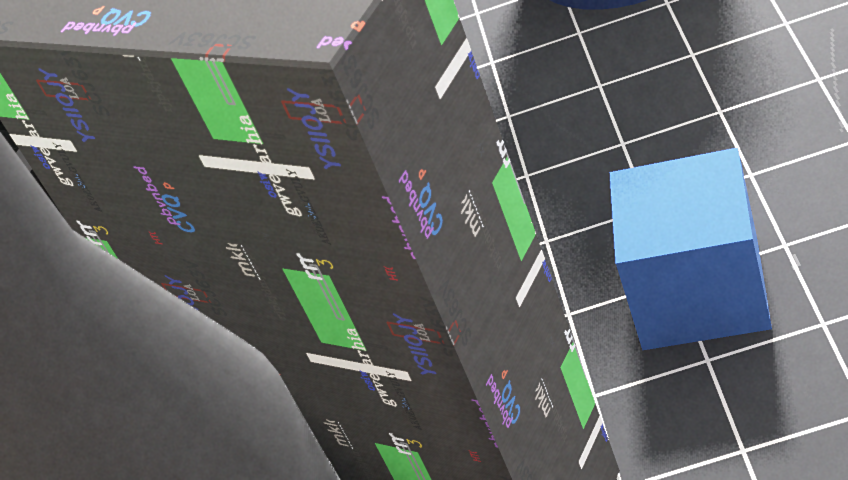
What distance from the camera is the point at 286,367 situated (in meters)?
0.317

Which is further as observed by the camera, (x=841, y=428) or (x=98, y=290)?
(x=841, y=428)

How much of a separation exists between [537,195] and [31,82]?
19.7 centimetres

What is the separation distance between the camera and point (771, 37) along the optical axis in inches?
18.14

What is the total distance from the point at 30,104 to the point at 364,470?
4.48 inches

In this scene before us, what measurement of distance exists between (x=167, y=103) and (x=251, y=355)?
0.209 ft

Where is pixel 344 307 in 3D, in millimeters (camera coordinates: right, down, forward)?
(-16, 13, 288)

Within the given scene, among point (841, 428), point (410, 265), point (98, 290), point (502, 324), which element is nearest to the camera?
point (98, 290)

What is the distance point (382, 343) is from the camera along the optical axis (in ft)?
0.959

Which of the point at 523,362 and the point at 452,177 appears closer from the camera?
the point at 452,177

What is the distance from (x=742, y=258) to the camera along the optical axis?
1.188 ft

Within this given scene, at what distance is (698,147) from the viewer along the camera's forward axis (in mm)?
436

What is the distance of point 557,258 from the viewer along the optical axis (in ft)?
1.381

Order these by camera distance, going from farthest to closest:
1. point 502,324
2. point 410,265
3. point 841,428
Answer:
point 841,428
point 502,324
point 410,265

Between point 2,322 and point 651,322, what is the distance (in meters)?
0.229

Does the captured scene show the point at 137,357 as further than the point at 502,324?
No

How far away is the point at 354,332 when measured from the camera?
11.57 inches

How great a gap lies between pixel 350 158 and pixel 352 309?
46mm

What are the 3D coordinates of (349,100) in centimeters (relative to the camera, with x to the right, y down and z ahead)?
(-1.2, -2.3, 24.1)

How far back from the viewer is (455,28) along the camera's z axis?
0.268 metres

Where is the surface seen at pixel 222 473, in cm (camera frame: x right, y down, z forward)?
(-2.7, 3.2, 20.0)

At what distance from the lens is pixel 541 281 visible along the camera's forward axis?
31.1 centimetres

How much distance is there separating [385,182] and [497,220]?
4.3 cm
